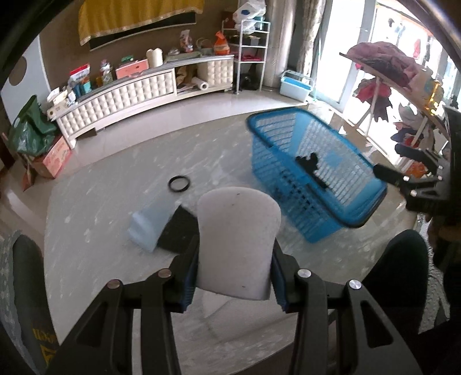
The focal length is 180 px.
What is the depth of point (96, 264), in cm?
24.1
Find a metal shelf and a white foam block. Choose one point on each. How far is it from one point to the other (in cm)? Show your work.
Metal shelf: at (249, 54), depth ≈ 136.1 cm
White foam block: at (237, 239), depth ≈ 9.2 cm
Difference across the image ≈ 142.0 cm
Depth difference = 136.1 - 9.2 = 126.9 cm
Total distance = √(difference across the image² + depth difference²) = √(142.0² + 126.9²) = 190.4 cm
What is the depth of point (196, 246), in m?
0.101
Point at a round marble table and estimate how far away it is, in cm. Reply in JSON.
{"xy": [95, 219], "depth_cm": 29.5}
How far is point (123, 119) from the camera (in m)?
1.239
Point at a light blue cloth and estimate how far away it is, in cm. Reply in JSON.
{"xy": [147, 227], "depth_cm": 29.0}
